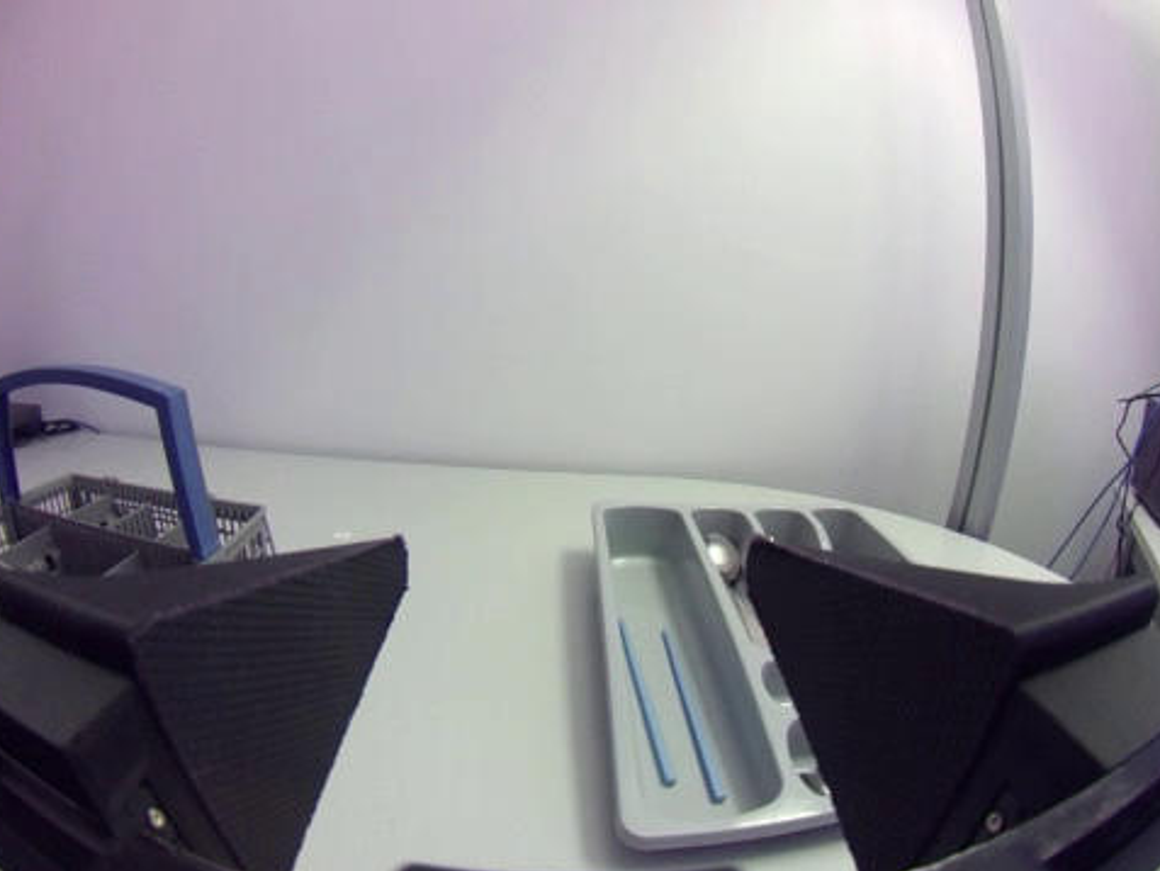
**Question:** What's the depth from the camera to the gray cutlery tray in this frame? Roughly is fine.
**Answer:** 11 inches

